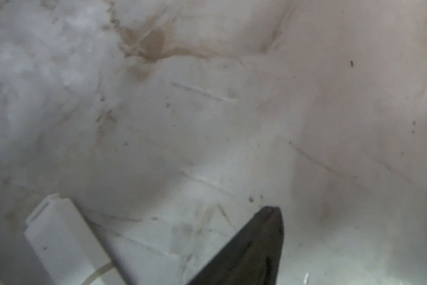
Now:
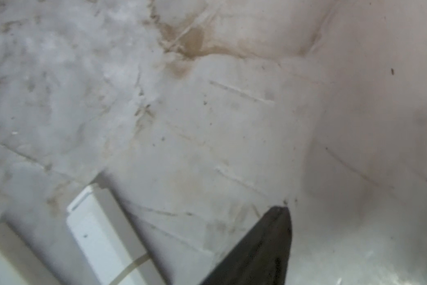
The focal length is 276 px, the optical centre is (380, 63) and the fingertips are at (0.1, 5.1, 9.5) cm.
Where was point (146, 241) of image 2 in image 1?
[110, 249]
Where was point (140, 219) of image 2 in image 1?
[103, 227]
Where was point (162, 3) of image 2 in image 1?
[122, 7]
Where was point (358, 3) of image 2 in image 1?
out of view
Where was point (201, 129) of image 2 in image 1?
[164, 131]
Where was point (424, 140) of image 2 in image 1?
[385, 129]
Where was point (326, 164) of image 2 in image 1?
[290, 158]
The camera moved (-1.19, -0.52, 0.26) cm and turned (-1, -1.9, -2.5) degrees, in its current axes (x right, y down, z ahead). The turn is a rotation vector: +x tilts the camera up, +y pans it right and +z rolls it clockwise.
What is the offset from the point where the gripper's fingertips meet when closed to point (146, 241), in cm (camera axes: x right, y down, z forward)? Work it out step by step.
Same point in image 1: (110, 249)
Lens distortion: small
With the camera's turn undone = (110, 249) rotated by (1, 1.9, 2.5) degrees = (123, 225)
Parallax in x = 123 − 146 = -23 px
Pixels from centre = 123 − 380 = -257 px
Depth = (focal length × move right − pixels from centre × move ahead) ÷ parallax = (276 × (-1.19) − (-257) × 0.26) ÷ (-23) = (-328.44 − (-66.82)) ÷ (-23) = -261.62 ÷ (-23) = 11.4 cm
Right of the camera ≈ -9.7 cm
Down from the camera ≈ 6.9 cm
From the fingertips = (right, down, depth) − fingertips = (-9.7, 6.9, 11.4) − (0.1, 5.1, 9.5) = (-9.8, 1.8, 1.9) cm
Would the fingertips close on that exact spot? no
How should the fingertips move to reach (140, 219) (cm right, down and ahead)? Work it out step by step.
Same point in image 1: (103, 227)
Lens distortion: small
With the camera's turn undone = (103, 227) rotated by (1, 1.9, 2.5) degrees = (117, 204)
Parallax in x = 117 − 140 = -23 px
Pixels from centre = 117 − 380 = -263 px
Depth = (focal length × move right − pixels from centre × move ahead) ÷ parallax = (276 × (-1.19) − (-263) × 0.26) ÷ (-23) = (-328.44 − (-68.38)) ÷ (-23) = -260.06 ÷ (-23) = 11.3 cm
Right of the camera ≈ -9.9 cm
Down from the camera ≈ 6.0 cm
From the fingertips = (right, down, depth) − fingertips = (-9.9, 6.0, 11.3) − (0.1, 5.1, 9.5) = (-10.0, 0.9, 1.8) cm
Would the fingertips close on that exact spot? no
